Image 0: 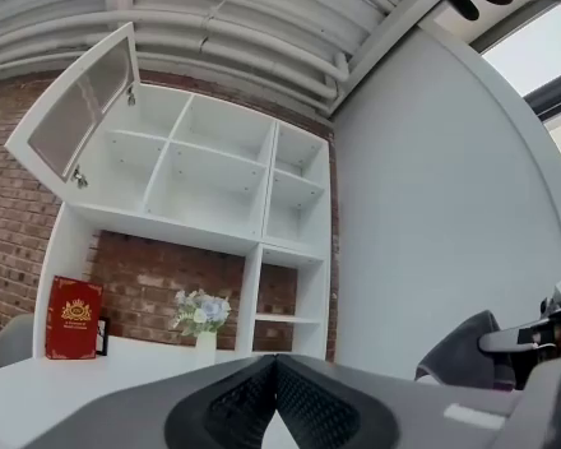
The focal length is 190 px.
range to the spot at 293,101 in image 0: 156.9 centimeters
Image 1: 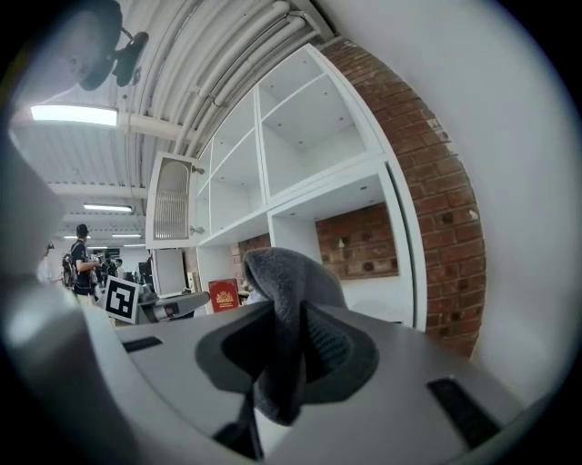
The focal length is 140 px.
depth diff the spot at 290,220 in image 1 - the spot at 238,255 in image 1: -60.1 centimeters
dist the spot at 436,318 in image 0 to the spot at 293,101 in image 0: 178.9 centimeters
